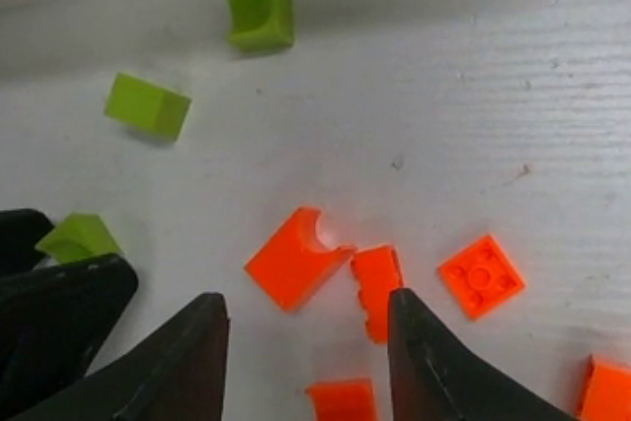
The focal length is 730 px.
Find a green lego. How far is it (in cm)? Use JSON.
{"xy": [261, 2], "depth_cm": 19.5}
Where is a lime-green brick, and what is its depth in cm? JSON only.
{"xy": [146, 106], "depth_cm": 19.7}
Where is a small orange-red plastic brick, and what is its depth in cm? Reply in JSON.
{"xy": [482, 279], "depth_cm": 18.1}
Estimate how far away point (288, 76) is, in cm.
20.1
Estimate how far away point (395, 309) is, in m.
0.130
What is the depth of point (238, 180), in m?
0.204
